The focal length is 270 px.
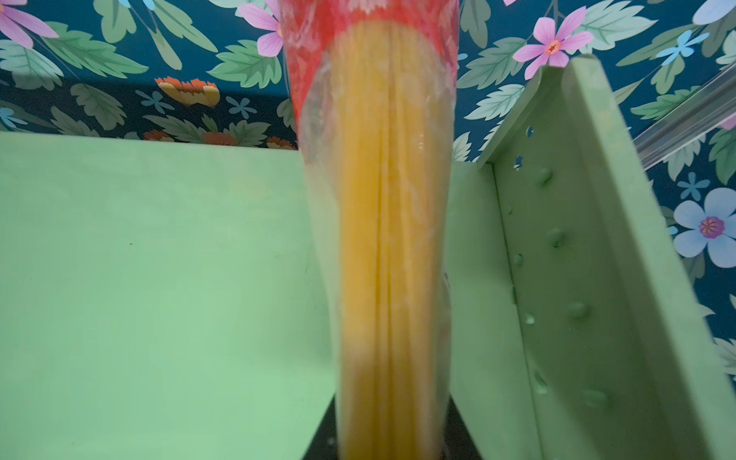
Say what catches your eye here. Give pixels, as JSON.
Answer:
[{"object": "red-ended spaghetti bag", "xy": [387, 244]}]

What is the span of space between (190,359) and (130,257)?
0.061 meters

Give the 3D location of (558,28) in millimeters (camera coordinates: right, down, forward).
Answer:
(181, -180, 245)

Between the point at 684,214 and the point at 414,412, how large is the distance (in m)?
0.498

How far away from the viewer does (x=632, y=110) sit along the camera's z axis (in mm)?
330

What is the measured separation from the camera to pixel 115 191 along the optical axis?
164 millimetres

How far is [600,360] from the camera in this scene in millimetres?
98

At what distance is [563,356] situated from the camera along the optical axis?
11.6cm

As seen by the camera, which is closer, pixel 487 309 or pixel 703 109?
pixel 487 309

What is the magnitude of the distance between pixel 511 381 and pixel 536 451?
0.029 meters

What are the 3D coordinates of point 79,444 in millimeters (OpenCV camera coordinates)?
(-117, 82, 123)

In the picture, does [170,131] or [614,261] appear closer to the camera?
[614,261]

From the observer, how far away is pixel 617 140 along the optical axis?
0.321ft

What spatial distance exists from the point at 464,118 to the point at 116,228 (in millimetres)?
352

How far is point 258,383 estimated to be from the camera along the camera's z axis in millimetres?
133

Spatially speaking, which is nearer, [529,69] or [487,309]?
[487,309]

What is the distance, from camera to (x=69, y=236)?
0.504ft

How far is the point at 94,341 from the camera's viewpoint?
0.448 ft
